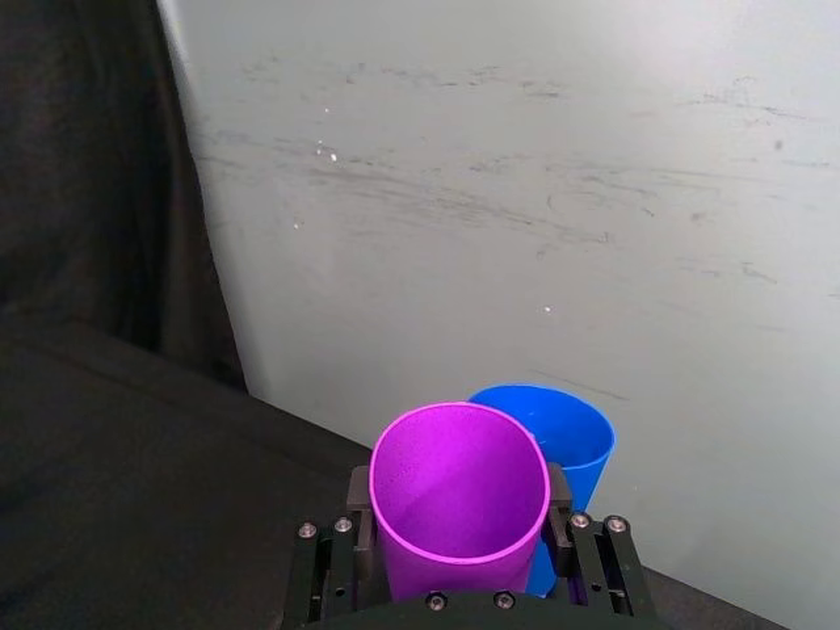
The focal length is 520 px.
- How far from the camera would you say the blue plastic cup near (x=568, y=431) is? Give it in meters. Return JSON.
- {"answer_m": 0.233}
